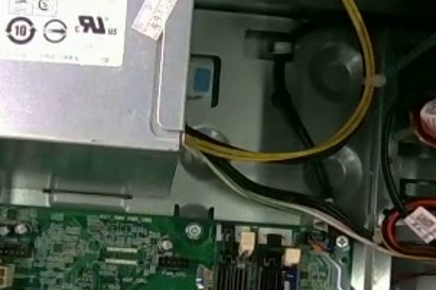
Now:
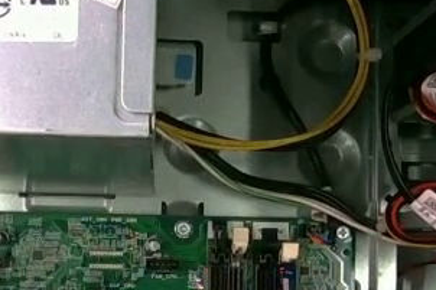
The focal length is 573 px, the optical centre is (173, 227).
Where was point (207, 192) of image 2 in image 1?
[217, 197]
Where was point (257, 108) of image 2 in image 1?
[268, 122]
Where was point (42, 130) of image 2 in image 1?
[88, 141]
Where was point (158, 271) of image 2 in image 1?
[168, 269]
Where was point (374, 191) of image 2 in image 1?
[373, 204]
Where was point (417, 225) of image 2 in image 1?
[411, 239]
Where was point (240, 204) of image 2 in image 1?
[247, 210]
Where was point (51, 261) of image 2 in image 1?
[70, 254]
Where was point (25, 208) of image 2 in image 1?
[48, 203]
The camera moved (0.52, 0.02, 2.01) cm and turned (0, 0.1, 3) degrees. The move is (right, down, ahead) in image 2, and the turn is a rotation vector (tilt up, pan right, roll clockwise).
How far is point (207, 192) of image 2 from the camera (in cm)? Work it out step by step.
Match in image 1: (217, 197)
Lens distortion: small
Corrected for the turn = (217, 197) rotated by (0, -0.1, -3) degrees = (214, 195)
Shift in x = 214 - 207 = 7 px, too small to triangulate
Depth ≈ 26.8 cm
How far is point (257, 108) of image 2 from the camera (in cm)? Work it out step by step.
Match in image 1: (268, 122)
Lens distortion: small
Corrected for the turn = (268, 122) rotated by (0, -0.1, -3) degrees = (261, 117)
Shift in y = 117 - 108 = 9 px, too small to triangulate
Depth ≈ 27.2 cm
